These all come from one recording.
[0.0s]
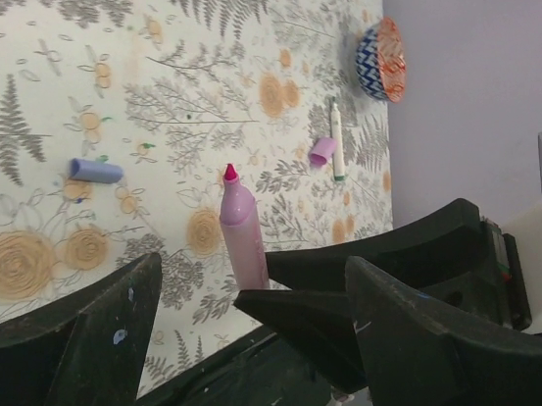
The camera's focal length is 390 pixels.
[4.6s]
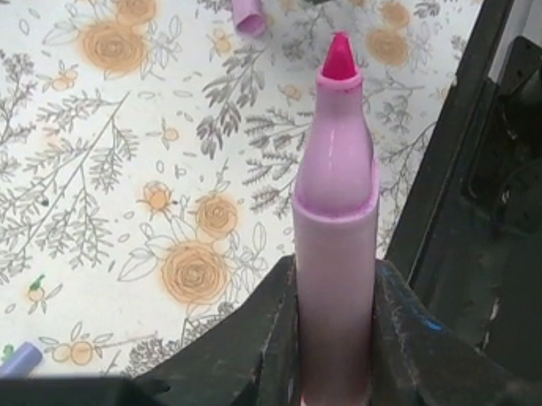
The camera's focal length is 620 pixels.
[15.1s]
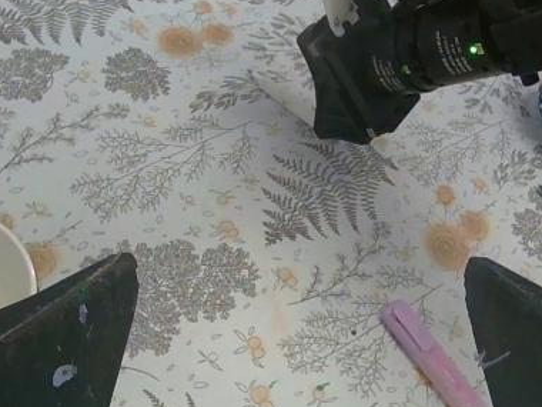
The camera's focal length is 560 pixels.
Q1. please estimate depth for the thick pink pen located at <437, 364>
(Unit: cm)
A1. The distance from the camera to the thick pink pen located at <437, 364> is 41.5 centimetres.

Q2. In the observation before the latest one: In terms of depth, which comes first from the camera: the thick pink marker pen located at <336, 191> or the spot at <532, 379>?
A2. Weighing the thick pink marker pen located at <336, 191> against the spot at <532, 379> for camera distance, the nearer is the thick pink marker pen located at <336, 191>.

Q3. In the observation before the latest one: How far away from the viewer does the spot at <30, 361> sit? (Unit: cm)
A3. The camera sees the spot at <30, 361> at a depth of 33.8 centimetres.

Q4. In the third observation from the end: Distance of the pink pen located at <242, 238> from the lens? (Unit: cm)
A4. The distance between the lens and the pink pen located at <242, 238> is 18.2 centimetres.

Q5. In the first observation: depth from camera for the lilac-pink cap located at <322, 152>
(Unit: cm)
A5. The lilac-pink cap located at <322, 152> lies at roughly 47.7 centimetres from the camera.

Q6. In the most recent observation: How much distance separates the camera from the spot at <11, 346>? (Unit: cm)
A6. The spot at <11, 346> appears at a camera distance of 9.0 centimetres.

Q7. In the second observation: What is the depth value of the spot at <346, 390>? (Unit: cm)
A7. Relative to the camera, the spot at <346, 390> sits at a depth of 12.3 centimetres.

